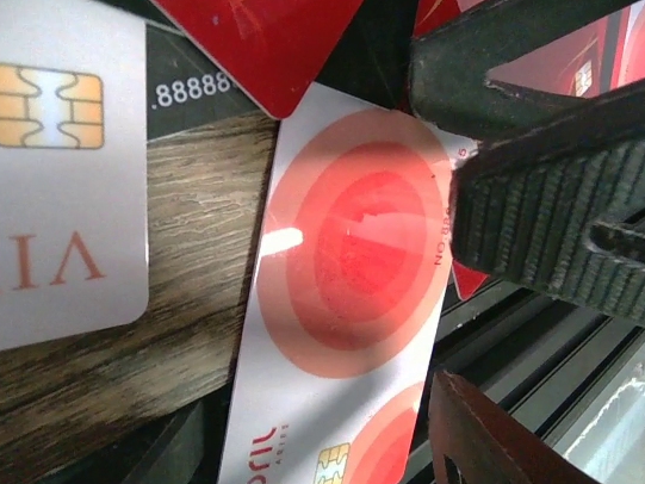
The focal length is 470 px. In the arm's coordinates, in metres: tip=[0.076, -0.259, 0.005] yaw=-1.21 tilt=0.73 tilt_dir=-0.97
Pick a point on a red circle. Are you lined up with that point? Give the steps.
Red circle: pixel (346, 298)
Spot straight below the gripper: (326, 404)
Gap right in the picture ≈ 0.004 m
Gap up in the picture ≈ 0.022 m
Picture right, in the arm's axes = (cos(yaw), sin(yaw)) = (cos(-1.21), sin(-1.21)) = (0.353, -0.936)
Picture up, in the arm's axes = (-sin(yaw), cos(yaw)) = (0.936, 0.353)
Move = gap right × picture right + gap up × picture up = 0.004 × (0.353, -0.936) + 0.022 × (0.936, 0.353) = (0.022, 0.004) m
Goal = tip + move = (0.076, -0.259) + (0.022, 0.004) = (0.098, -0.255) m
Distance to move = √(0.022² + 0.004²) = 0.022 m
Lined up (within 0.02 m)? 0.022 ≥ 0.02, so no
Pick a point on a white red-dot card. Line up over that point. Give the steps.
White red-dot card: pixel (354, 266)
Spot straight below the gripper: (326, 404)
Gap right in the picture ≈ 0.006 m
Gap up in the picture ≈ 0.029 m
Picture right, in the arm's axes = (cos(yaw), sin(yaw)) = (cos(-1.21), sin(-1.21)) = (0.353, -0.936)
Picture up, in the arm's axes = (-sin(yaw), cos(yaw)) = (0.936, 0.353)
Move = gap right × picture right + gap up × picture up = 0.006 × (0.353, -0.936) + 0.029 × (0.936, 0.353) = (0.029, 0.005) m
Goal = tip + move = (0.076, -0.259) + (0.029, 0.005) = (0.105, -0.254) m
Distance to move = √(0.029² + 0.005²) = 0.029 m
Lined up to begin with (within 0.02 m)? 0.029 ≥ 0.02, so no
